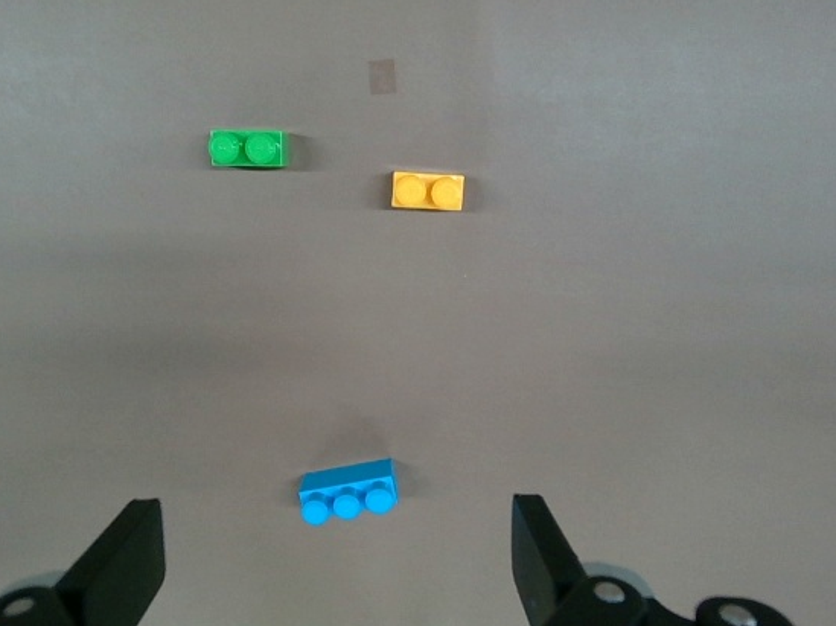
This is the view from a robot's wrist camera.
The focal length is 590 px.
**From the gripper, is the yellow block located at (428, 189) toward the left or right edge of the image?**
right

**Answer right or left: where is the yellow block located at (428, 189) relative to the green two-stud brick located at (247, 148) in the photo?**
right

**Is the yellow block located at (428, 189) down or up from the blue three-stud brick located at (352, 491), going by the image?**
up

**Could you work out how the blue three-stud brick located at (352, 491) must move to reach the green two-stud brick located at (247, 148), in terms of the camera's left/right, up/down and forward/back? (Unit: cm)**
left: 8.6, up: 32.1 and back: 8.2

